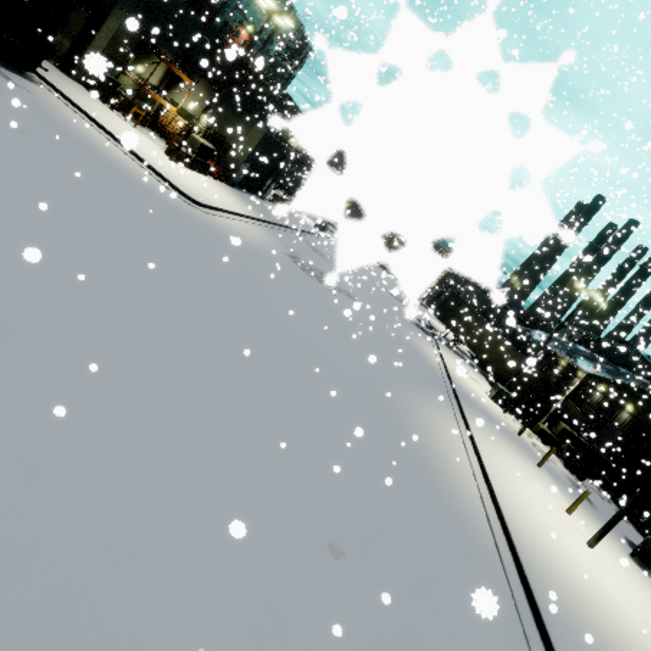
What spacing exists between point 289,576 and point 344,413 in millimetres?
6079

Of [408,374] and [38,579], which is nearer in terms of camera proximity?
[38,579]

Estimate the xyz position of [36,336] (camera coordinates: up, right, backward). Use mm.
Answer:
(-125, -4093, -6601)

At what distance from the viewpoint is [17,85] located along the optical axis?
1709 cm

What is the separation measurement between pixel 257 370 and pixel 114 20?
82.3 ft

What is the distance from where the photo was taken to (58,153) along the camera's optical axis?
1375cm

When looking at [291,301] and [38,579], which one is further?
[291,301]

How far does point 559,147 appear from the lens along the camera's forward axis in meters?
0.22

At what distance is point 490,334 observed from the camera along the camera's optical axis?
132ft

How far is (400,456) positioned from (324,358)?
3.95 m

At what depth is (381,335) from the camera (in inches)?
999

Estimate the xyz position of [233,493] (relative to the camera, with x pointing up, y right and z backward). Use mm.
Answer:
(-2328, -1300, -6843)

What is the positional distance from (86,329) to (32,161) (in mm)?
7243

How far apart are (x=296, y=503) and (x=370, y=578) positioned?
60.0 inches

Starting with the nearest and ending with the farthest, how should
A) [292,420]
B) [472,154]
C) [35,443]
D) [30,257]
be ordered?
1. [472,154]
2. [30,257]
3. [35,443]
4. [292,420]

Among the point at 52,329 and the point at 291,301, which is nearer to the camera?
the point at 52,329

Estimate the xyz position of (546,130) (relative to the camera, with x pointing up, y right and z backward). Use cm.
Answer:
(10, 11, -22)

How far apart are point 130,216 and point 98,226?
7.74 feet

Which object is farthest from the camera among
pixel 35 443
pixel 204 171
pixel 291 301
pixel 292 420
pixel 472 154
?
pixel 204 171

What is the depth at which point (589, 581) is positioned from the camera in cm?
1371

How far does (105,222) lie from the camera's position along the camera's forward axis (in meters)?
11.8

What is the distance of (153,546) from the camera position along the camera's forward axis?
5.27 meters

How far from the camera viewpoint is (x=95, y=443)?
583 centimetres
